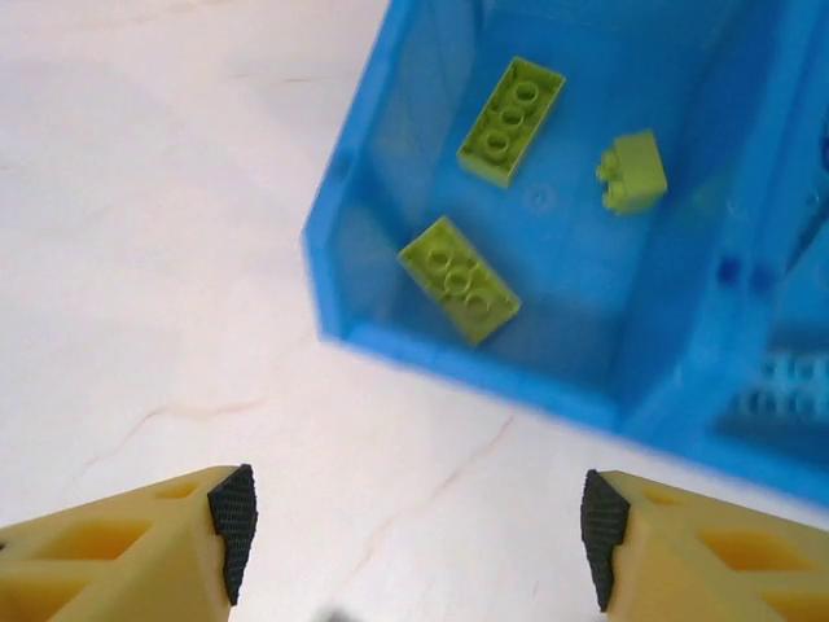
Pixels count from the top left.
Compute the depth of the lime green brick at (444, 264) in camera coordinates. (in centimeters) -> 27.2 cm
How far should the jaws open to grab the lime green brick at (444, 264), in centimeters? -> 3.2 cm
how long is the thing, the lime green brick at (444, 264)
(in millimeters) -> 64 mm
